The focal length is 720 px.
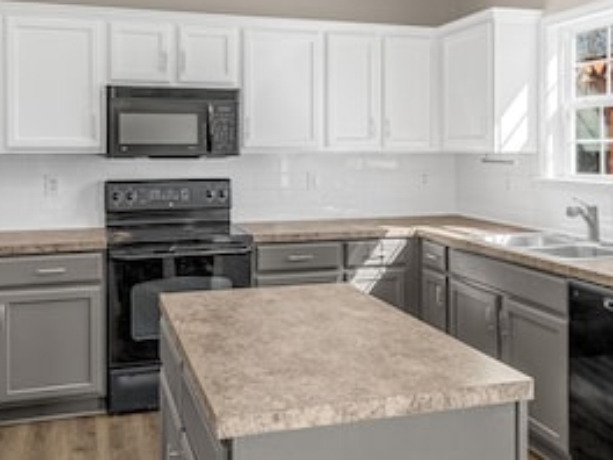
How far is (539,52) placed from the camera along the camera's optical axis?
411 centimetres

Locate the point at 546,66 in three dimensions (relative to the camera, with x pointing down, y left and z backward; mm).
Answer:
(-954, -1387, -4086)

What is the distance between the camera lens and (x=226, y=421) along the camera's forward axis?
4.40 feet

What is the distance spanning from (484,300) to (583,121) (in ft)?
3.95

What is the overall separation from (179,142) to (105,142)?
412 millimetres

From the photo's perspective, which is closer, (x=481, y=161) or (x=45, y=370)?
(x=45, y=370)

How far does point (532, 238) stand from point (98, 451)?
243 cm

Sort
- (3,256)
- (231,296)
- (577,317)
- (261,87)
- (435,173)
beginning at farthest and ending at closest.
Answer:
(435,173)
(261,87)
(3,256)
(577,317)
(231,296)

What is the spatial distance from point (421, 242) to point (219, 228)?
3.96ft

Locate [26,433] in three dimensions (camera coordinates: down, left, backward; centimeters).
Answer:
(99, 139, -371)

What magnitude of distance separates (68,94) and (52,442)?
5.89ft

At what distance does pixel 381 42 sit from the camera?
452 cm

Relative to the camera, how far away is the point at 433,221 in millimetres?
4720

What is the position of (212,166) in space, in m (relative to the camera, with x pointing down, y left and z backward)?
(-0.42, 0.60, -4.53)

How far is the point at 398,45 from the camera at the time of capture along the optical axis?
456cm

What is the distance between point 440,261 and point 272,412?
285 centimetres

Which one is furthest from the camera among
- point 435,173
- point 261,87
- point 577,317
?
point 435,173

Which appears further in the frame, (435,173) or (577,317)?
(435,173)

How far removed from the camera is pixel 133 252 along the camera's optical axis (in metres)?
3.82

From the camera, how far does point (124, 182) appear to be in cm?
433

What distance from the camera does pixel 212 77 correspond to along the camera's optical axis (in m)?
4.19

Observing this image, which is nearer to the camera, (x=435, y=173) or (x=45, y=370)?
(x=45, y=370)

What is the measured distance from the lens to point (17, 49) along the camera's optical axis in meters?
3.79
